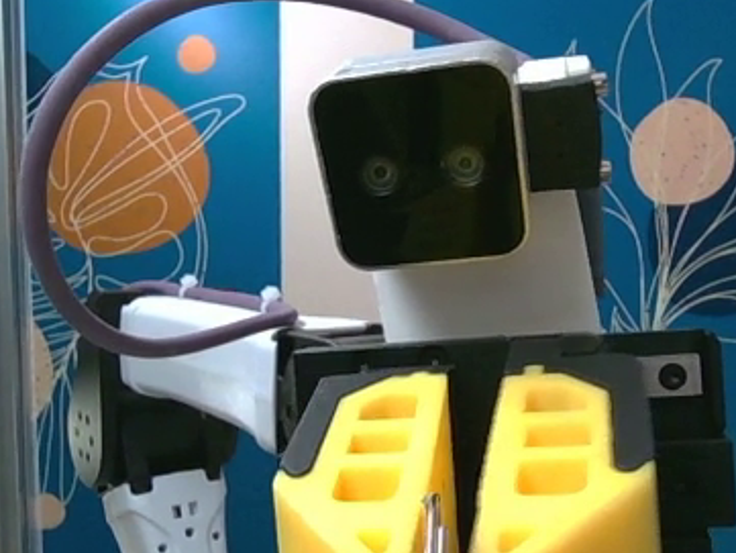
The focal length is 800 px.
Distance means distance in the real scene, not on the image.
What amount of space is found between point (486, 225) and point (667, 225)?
2.104 ft

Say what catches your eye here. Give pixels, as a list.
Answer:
- keyring [431,541]

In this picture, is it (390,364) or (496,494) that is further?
(390,364)

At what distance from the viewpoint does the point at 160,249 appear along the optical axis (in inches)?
30.16

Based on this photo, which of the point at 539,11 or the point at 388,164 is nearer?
the point at 388,164

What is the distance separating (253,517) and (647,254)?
451 mm

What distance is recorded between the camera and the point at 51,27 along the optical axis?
76.0 cm

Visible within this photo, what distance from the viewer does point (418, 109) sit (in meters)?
0.161

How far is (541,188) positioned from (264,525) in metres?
0.658

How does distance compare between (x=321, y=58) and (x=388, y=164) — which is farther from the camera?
(x=321, y=58)

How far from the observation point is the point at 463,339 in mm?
177

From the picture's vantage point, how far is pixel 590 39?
74.8 cm

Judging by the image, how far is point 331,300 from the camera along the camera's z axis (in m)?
0.764

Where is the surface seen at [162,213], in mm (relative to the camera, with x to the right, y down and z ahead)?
(-190, -58, 764)

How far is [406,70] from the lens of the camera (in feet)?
0.518

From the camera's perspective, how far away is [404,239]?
171 millimetres

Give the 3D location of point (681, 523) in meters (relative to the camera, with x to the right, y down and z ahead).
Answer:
(0.067, 0.052, 0.163)
